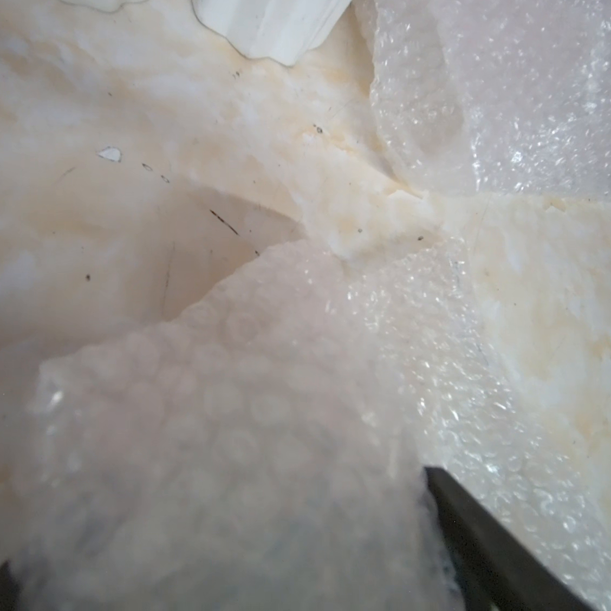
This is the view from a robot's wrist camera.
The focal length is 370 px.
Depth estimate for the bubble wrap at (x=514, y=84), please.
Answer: 16.3 cm
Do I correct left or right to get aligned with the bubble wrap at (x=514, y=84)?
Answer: right
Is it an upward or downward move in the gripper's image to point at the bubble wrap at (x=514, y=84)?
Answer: up
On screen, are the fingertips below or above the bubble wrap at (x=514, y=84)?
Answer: below
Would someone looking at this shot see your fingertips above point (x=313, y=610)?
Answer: yes
